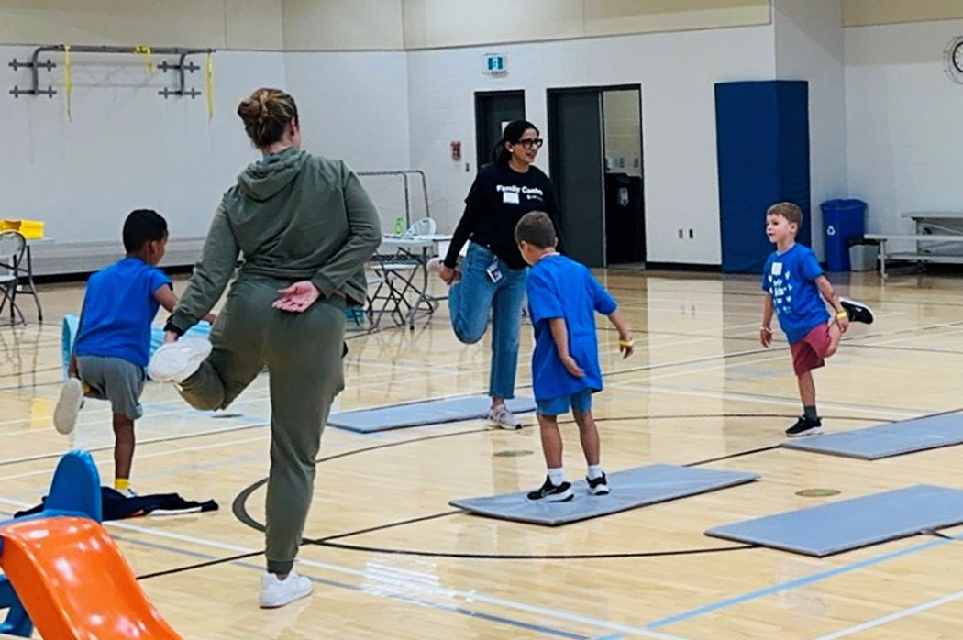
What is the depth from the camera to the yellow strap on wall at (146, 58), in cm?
2771.2
